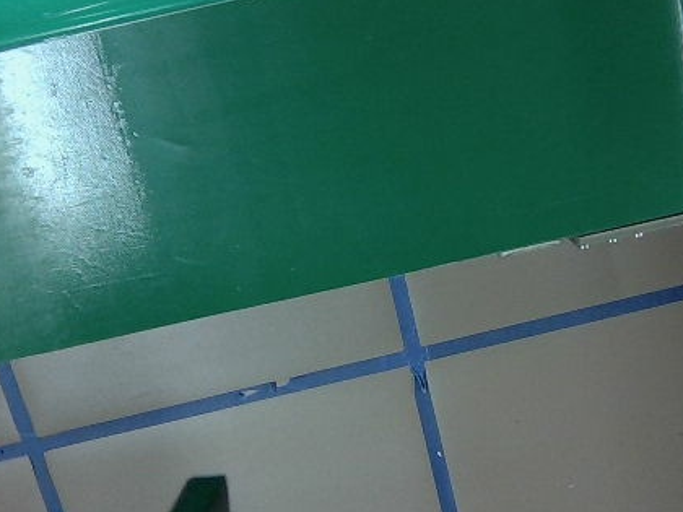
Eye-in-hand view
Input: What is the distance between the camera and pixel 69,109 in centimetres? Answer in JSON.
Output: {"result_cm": 37.3}
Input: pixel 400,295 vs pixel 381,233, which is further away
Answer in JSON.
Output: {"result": "pixel 400,295"}
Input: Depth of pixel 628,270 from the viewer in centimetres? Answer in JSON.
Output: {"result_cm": 45.7}
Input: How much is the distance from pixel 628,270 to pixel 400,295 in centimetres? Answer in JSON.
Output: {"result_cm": 14.2}
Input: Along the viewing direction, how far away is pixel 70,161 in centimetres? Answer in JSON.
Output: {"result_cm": 37.8}
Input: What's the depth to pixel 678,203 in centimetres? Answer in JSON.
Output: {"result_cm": 37.2}
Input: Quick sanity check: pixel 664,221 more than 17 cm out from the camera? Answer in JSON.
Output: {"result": true}
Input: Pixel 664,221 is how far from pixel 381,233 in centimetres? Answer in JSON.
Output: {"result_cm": 14.5}
